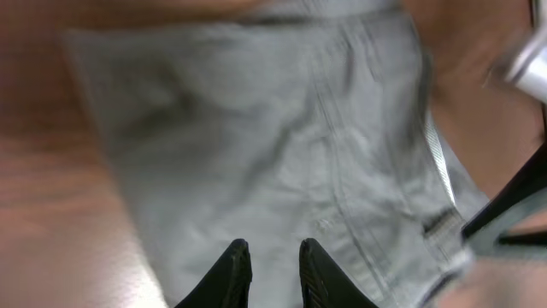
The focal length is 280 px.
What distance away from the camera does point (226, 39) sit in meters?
0.193

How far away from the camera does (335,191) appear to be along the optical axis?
234 millimetres

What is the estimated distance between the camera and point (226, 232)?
0.632 ft

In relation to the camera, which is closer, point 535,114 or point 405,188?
point 405,188

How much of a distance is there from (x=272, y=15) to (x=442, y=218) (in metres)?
0.253

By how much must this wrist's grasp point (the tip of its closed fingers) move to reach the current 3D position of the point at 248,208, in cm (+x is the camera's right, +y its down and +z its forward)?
(-1.9, 0.5, 10.5)

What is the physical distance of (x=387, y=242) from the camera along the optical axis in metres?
0.254

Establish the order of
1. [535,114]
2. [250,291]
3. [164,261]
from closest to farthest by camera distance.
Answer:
[164,261] < [250,291] < [535,114]

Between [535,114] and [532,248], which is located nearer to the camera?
[532,248]

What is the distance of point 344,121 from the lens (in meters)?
0.238

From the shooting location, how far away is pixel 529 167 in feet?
0.497

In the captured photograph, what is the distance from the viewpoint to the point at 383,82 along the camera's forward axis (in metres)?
0.259

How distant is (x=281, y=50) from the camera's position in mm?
212

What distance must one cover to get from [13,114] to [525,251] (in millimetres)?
286

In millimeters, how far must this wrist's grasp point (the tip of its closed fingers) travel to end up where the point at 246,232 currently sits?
108

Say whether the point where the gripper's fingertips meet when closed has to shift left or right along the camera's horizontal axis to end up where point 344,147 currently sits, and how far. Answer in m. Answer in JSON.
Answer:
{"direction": "right", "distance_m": 0.059}

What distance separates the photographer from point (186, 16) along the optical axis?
0.181 m

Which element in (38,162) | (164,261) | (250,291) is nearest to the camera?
(38,162)

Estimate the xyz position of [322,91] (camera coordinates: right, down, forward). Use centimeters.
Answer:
(3.8, -5.1, 22.9)

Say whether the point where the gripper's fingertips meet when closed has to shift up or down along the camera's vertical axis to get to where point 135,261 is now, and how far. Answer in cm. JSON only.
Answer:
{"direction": "down", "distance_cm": 3.1}

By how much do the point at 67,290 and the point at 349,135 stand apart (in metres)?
0.220

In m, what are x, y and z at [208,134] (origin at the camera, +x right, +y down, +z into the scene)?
(-0.045, -0.013, 0.188)

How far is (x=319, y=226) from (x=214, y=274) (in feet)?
0.554

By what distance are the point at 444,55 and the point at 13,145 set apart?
37.2cm

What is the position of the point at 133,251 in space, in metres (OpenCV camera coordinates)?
(-0.086, 0.059, 0.167)

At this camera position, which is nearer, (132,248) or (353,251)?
(132,248)

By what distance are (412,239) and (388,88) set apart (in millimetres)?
146
